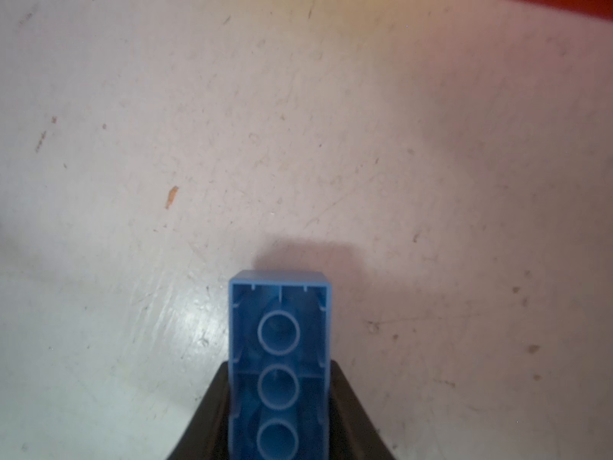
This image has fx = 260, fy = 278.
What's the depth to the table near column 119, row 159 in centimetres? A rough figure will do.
10
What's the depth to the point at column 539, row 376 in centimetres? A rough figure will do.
10
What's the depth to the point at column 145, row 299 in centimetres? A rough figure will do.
10
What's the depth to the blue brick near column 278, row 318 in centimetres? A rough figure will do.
8
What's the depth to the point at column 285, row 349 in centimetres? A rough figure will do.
8
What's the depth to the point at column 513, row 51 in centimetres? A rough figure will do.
10
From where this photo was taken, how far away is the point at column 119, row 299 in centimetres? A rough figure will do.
10
